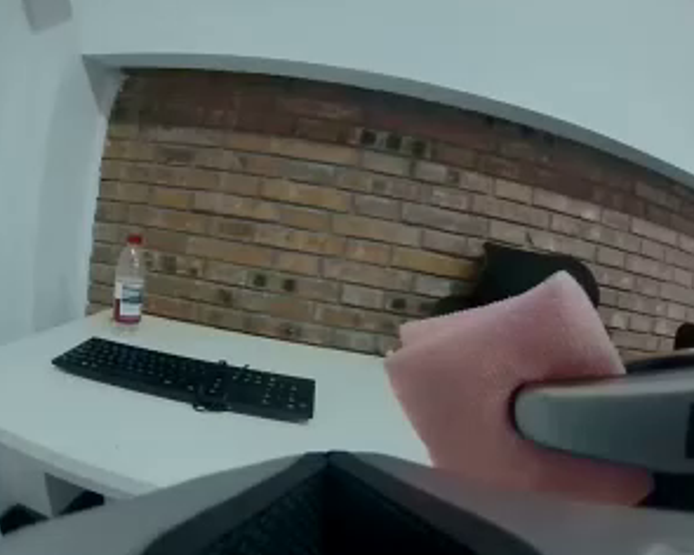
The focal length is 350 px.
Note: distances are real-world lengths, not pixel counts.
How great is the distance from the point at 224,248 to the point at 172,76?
51.2 cm

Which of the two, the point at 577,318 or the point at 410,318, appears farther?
the point at 410,318

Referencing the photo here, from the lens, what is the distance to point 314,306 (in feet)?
3.005

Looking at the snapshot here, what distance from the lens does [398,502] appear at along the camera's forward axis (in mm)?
77

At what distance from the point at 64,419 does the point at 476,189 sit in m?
0.991

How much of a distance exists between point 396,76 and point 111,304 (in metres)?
0.958

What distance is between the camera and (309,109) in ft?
2.854

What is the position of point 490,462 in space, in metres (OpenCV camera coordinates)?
(0.063, 0.080, 0.140)

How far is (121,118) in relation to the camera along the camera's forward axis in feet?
2.771

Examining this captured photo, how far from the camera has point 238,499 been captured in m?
0.075

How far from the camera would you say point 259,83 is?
0.856 metres

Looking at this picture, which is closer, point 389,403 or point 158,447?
point 158,447

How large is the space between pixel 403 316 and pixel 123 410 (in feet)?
2.254

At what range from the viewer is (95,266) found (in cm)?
87.8

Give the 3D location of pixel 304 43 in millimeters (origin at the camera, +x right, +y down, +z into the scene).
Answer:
(-86, -519, 701)

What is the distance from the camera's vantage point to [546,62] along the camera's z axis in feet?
2.373

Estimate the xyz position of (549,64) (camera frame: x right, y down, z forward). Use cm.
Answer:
(48.8, -50.5, 72.4)

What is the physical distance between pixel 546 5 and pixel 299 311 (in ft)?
3.295

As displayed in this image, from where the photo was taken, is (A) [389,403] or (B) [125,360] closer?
(B) [125,360]

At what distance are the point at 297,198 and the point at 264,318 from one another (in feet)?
1.068

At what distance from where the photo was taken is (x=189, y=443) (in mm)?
403

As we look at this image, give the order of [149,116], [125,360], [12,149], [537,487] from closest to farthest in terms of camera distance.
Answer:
[537,487] → [125,360] → [12,149] → [149,116]

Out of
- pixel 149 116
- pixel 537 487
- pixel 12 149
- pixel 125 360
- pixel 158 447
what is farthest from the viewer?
pixel 149 116
